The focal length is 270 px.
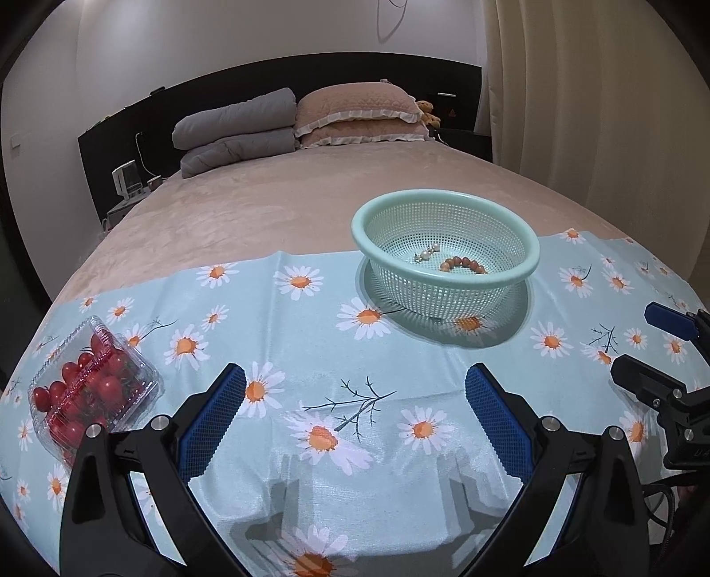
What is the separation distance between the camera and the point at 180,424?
2.53 inches

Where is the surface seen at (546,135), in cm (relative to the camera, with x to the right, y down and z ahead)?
(102.3, -81.8, 101.7)

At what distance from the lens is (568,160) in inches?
36.61

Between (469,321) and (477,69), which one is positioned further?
(477,69)

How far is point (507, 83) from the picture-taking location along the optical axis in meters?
1.06

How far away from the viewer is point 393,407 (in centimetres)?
19.9

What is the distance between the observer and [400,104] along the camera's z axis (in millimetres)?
1162

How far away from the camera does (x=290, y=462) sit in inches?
6.37

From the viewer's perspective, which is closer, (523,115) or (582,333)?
(582,333)

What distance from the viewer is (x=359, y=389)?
0.21 m

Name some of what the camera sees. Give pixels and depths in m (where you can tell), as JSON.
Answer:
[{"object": "daisy cloth", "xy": [311, 319], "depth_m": 0.275}, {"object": "brown bead bracelet", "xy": [462, 264]}, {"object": "clear tomato box", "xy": [89, 390]}]

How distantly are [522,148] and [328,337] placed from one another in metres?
1.62

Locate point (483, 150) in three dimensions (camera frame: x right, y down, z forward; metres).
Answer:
(0.851, -0.908, 1.486)

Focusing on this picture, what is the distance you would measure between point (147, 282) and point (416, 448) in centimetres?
43.9

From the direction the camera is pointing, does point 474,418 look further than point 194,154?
No

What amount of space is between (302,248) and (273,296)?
10.8 cm

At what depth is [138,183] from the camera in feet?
3.94

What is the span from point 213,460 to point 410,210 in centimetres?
36.3
